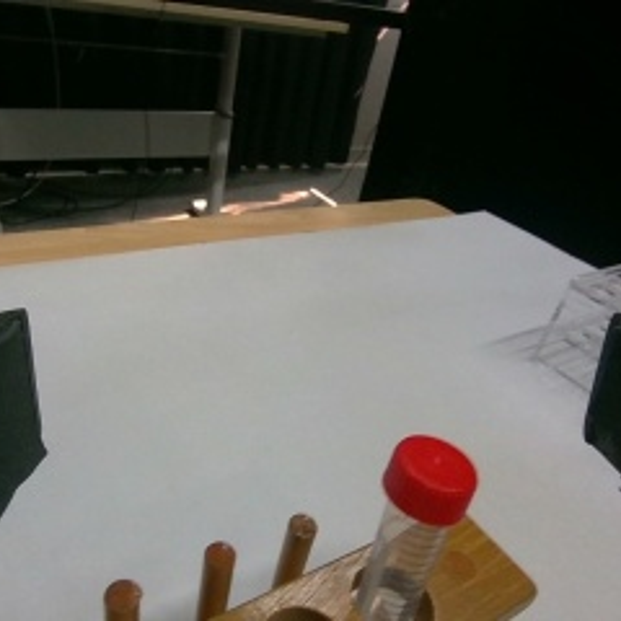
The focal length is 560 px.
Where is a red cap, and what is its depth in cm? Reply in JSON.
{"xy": [430, 472], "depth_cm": 13.3}
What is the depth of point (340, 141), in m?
2.742
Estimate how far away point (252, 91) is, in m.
2.359
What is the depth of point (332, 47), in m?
2.439
